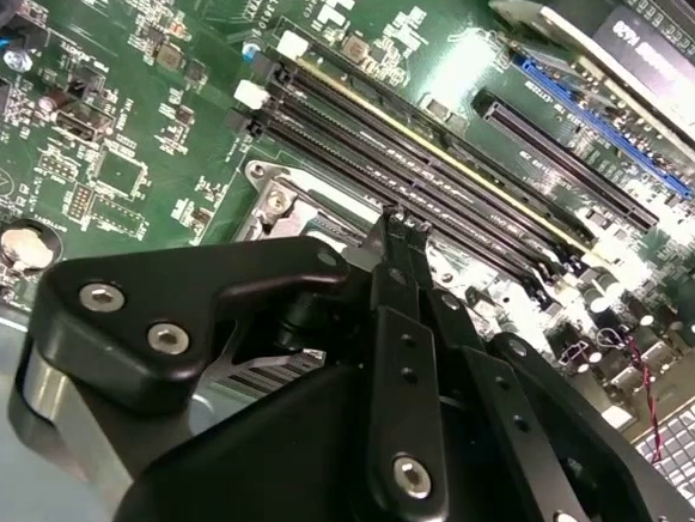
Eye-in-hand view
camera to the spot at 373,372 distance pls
81 millimeters
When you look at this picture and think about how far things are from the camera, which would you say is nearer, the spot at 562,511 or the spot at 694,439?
the spot at 562,511
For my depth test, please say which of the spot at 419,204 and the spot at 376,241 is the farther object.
the spot at 419,204
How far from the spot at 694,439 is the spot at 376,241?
171 millimeters
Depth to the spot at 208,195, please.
191 millimeters
